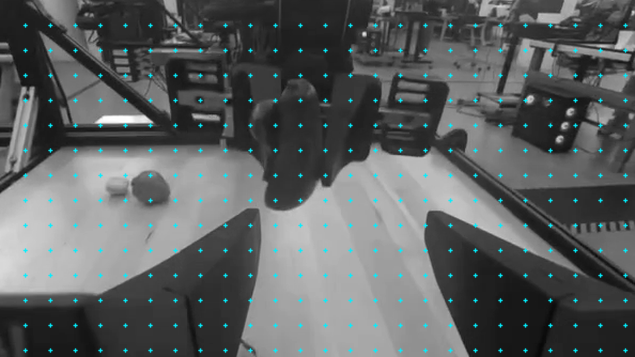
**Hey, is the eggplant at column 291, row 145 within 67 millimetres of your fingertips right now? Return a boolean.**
true

